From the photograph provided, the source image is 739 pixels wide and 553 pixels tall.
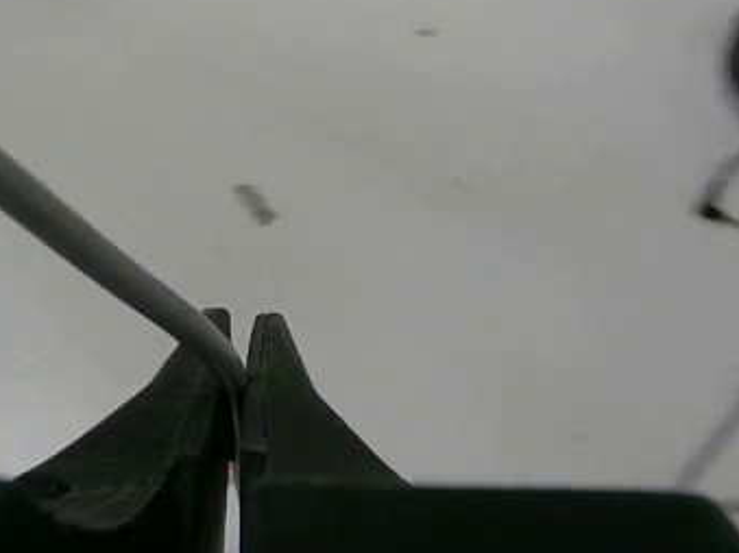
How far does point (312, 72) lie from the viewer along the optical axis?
523 mm

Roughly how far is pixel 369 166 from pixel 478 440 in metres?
0.167

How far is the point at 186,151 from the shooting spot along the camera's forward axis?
1.602 feet

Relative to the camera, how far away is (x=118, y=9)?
0.542m

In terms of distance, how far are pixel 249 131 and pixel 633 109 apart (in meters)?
0.228

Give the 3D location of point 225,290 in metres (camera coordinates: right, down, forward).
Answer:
(-0.076, 0.007, 0.445)

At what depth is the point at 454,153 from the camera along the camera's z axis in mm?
498

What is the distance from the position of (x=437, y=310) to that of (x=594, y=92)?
18.1 centimetres

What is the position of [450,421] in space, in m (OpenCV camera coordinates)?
(0.037, 0.068, 0.419)

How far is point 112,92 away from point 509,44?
250 mm

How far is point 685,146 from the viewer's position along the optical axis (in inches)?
20.06

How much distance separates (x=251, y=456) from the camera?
3.40 inches

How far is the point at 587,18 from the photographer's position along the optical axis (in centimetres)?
55.8

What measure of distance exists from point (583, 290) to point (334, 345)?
0.133m

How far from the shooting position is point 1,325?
427 millimetres

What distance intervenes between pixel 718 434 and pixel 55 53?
43.2 centimetres

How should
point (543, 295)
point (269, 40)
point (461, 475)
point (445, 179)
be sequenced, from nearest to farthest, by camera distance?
point (461, 475) → point (543, 295) → point (445, 179) → point (269, 40)

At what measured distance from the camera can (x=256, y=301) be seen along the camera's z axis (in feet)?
1.453

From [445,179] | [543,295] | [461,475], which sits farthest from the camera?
[445,179]

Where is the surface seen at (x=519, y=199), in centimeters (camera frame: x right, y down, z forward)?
(8.2, -4.3, 48.5)

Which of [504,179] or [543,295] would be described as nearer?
[543,295]

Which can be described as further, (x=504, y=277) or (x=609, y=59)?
(x=609, y=59)

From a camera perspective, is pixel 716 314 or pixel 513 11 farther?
pixel 513 11
